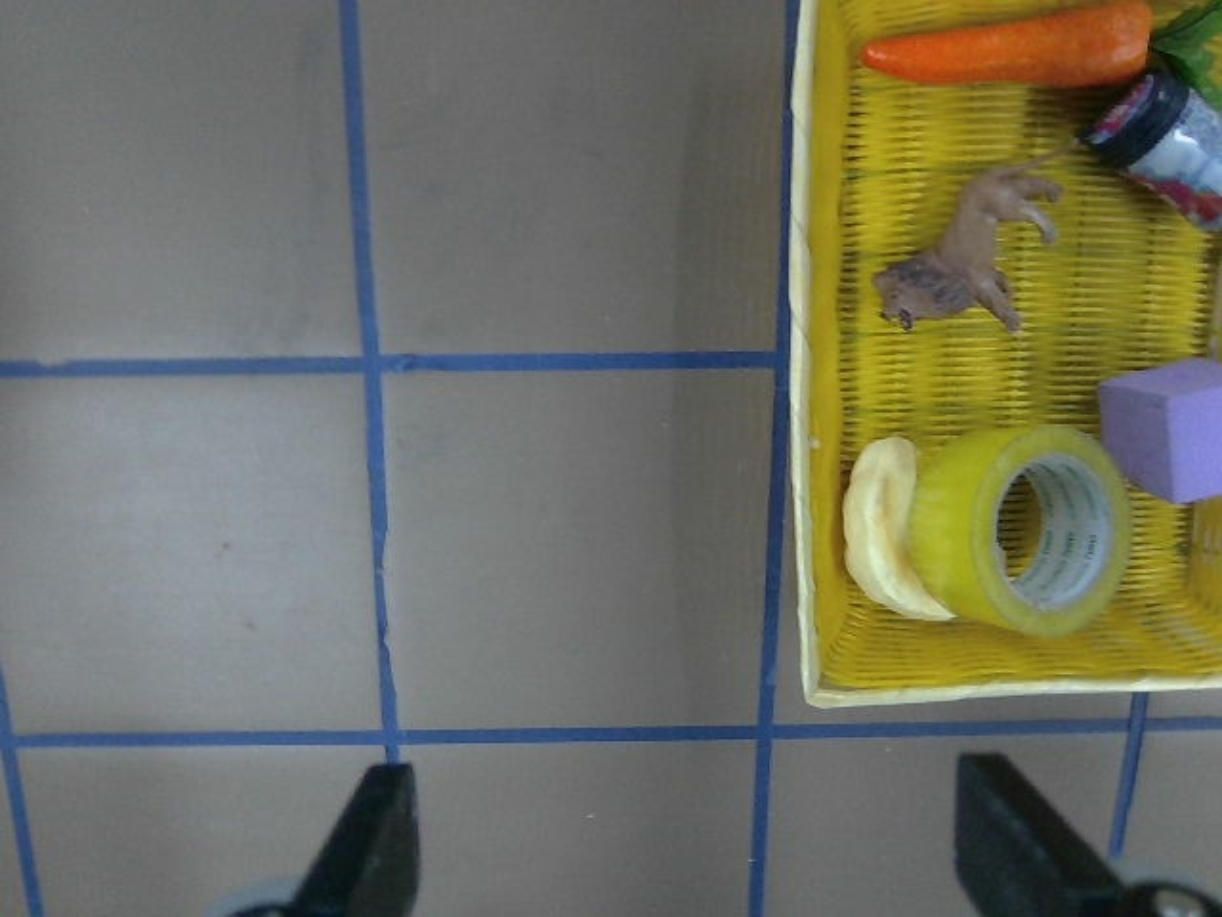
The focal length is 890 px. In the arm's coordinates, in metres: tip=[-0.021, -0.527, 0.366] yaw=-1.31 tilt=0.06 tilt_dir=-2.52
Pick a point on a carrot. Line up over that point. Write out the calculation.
Carrot: at (1003, 44)
Going straight down, the gripper lands at: (627, 462)
Error right in the image ≈ 0.192 m
Error up in the image ≈ 0.214 m
Image right, in the arm's axes = (cos(yaw), sin(yaw)) = (cos(-1.31), sin(-1.31)) = (0.258, -0.966)
Image up, in the arm's axes = (-sin(yaw), cos(yaw)) = (0.966, 0.258)
Move = error right × image right + error up × image up = 0.192 × (0.258, -0.966) + 0.214 × (0.966, 0.258) = (0.256, -0.130) m
Target = tip + move = (-0.021, -0.527) + (0.256, -0.130) = (0.235, -0.657) m
Distance to move = √(0.256² + (-0.130)²) = 0.287 m
Lined up already (within 0.02 m)? 0.287 ≥ 0.02, so no
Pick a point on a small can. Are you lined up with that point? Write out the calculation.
Small can: at (1169, 130)
Going straight down, the gripper lands at: (627, 462)
Error right in the image ≈ 0.265 m
Error up in the image ≈ 0.167 m
Image right, in the arm's axes = (cos(yaw), sin(yaw)) = (cos(-1.31), sin(-1.31)) = (0.258, -0.966)
Image up, in the arm's axes = (-sin(yaw), cos(yaw)) = (0.966, 0.258)
Move = error right × image right + error up × image up = 0.265 × (0.258, -0.966) + 0.167 × (0.966, 0.258) = (0.230, -0.213) m
Target = tip + move = (-0.021, -0.527) + (0.230, -0.213) = (0.209, -0.740) m
Distance to move = √(0.230² + (-0.213)²) = 0.313 m
Lined up (within 0.02 m)? 0.313 ≥ 0.02, so no
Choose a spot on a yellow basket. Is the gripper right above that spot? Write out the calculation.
Yellow basket: at (800, 383)
Going straight down, the gripper lands at: (627, 462)
Error right in the image ≈ 0.084 m
Error up in the image ≈ 0.049 m
Image right, in the arm's axes = (cos(yaw), sin(yaw)) = (cos(-1.31), sin(-1.31)) = (0.258, -0.966)
Image up, in the arm's axes = (-sin(yaw), cos(yaw)) = (0.966, 0.258)
Move = error right × image right + error up × image up = 0.084 × (0.258, -0.966) + 0.049 × (0.966, 0.258) = (0.069, -0.069) m
Target = tip + move = (-0.021, -0.527) + (0.069, -0.069) = (0.048, -0.596) m
Distance to move = √(0.069² + (-0.069)²) = 0.098 m
Lined up (within 0.02 m)? 0.098 ≥ 0.02, so no
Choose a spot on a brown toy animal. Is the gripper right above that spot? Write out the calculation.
Brown toy animal: at (965, 270)
Going straight down, the gripper lands at: (627, 462)
Error right in the image ≈ 0.176 m
Error up in the image ≈ 0.103 m
Image right, in the arm's axes = (cos(yaw), sin(yaw)) = (cos(-1.31), sin(-1.31)) = (0.258, -0.966)
Image up, in the arm's axes = (-sin(yaw), cos(yaw)) = (0.966, 0.258)
Move = error right × image right + error up × image up = 0.176 × (0.258, -0.966) + 0.103 × (0.966, 0.258) = (0.145, -0.143) m
Target = tip + move = (-0.021, -0.527) + (0.145, -0.143) = (0.124, -0.670) m
Distance to move = √(0.145² + (-0.143)²) = 0.204 m
Lined up (within 0.02 m)? 0.204 ≥ 0.02, so no
